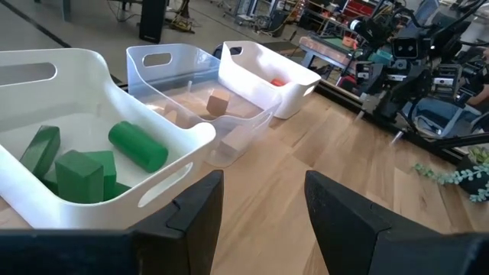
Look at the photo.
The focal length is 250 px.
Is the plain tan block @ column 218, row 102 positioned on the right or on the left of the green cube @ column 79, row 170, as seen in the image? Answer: right
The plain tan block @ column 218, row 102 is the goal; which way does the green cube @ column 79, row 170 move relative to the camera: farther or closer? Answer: farther
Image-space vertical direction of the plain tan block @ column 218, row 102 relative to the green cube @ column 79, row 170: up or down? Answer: up
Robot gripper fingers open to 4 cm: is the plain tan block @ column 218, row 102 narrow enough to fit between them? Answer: yes
